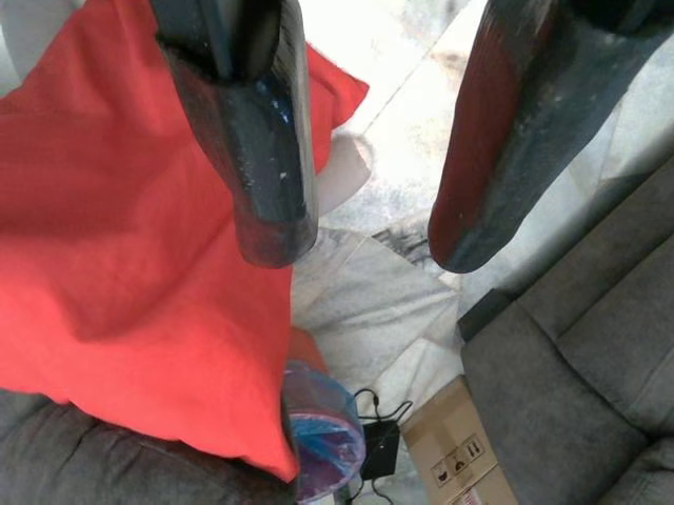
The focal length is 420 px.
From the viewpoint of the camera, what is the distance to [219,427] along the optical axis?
0.297 m

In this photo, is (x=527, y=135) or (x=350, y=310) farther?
(x=350, y=310)

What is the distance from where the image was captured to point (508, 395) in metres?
0.779

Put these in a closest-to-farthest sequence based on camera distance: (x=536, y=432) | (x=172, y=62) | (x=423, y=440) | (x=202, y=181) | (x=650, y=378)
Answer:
(x=172, y=62) < (x=202, y=181) < (x=650, y=378) < (x=536, y=432) < (x=423, y=440)

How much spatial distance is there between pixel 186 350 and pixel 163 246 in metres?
0.084

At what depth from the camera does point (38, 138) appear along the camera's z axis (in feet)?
1.092

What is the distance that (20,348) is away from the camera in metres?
0.236

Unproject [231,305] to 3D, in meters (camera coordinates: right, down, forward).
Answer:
(-0.087, 0.038, 0.335)

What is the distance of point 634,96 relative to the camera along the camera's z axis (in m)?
0.772

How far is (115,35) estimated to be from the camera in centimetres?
42.8

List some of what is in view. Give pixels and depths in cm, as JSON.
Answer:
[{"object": "bluish bag", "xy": [322, 436], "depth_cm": 76.3}]

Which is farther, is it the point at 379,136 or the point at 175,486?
the point at 379,136

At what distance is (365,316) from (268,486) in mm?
582

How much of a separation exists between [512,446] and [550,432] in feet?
0.242

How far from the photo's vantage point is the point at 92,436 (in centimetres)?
29.7

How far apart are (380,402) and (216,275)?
84.9 cm

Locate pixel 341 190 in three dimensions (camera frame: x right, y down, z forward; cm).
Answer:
(0.5, -11.7, 72.0)

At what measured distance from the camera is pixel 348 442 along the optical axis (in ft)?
2.411
